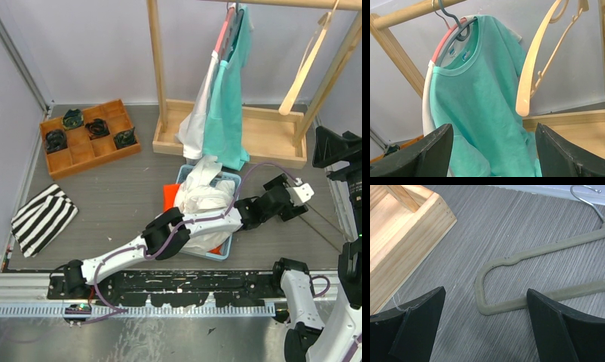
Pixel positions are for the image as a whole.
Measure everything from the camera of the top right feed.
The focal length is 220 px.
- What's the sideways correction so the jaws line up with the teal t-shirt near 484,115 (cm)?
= left: 3.1
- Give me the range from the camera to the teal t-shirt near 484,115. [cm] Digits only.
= 55.2
